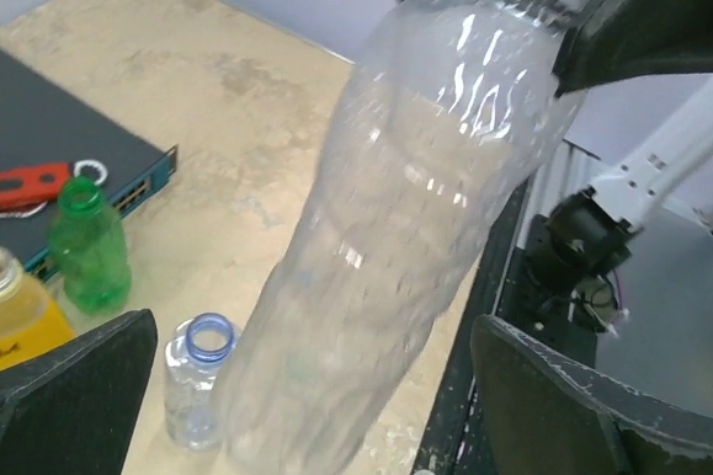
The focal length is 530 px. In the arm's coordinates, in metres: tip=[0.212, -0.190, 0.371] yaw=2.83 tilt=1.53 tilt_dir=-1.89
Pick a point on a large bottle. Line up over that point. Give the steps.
Large bottle: at (387, 220)
Where the gripper would land: (311, 322)
Gap right in the image ~ 0.011 m
Gap up in the image ~ 0.007 m
Image right, in the arm's axes = (cos(yaw), sin(yaw)) = (cos(2.83), sin(2.83)) = (-0.952, 0.307)
Image up, in the arm's axes = (-sin(yaw), cos(yaw)) = (-0.307, -0.952)
Move = gap right * image right + gap up * image up = 0.011 * (-0.952, 0.307) + 0.007 * (-0.307, -0.952) = (-0.013, -0.003) m
Target = tip + move = (0.212, -0.190) + (-0.013, -0.003) = (0.199, -0.193) m
Distance to move = sqrt((-0.013)**2 + (-0.003)**2) = 0.013 m
Lined up already (within 0.02 m)? 0.013 < 0.02, so yes
